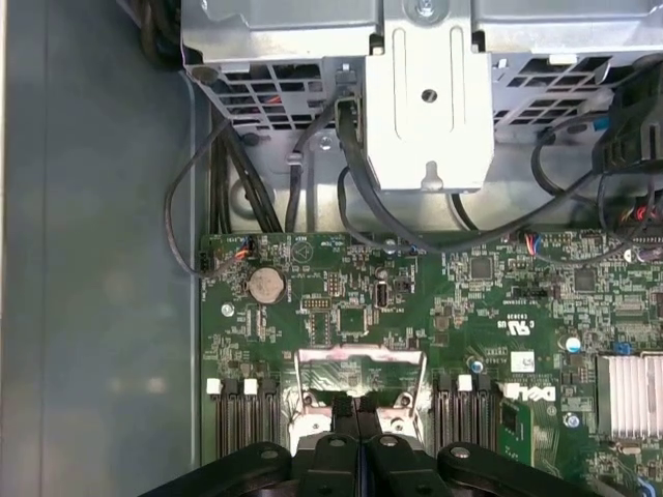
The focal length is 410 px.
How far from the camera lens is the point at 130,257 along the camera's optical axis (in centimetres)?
16.7

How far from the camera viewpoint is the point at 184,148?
0.23 metres

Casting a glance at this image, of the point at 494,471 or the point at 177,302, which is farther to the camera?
the point at 177,302

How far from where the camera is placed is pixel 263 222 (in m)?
0.25

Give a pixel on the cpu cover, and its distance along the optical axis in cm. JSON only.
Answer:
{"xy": [357, 364], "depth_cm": 23.5}

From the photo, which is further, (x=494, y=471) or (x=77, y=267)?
(x=77, y=267)

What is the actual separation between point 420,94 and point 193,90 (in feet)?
0.47

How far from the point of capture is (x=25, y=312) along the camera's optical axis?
0.10 m

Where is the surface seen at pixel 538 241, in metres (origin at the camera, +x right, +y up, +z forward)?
(0.110, 0.006, 0.215)

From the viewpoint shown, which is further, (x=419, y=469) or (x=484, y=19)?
(x=484, y=19)

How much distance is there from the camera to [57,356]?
116 millimetres

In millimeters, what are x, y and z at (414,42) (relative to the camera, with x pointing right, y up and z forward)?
(33, 81, 158)

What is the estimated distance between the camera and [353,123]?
0.572ft

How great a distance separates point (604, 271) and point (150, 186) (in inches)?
9.65

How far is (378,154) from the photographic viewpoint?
15.7 centimetres

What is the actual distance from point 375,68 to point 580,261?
161mm

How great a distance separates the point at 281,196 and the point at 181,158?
0.06 m

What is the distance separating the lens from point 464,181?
0.15m
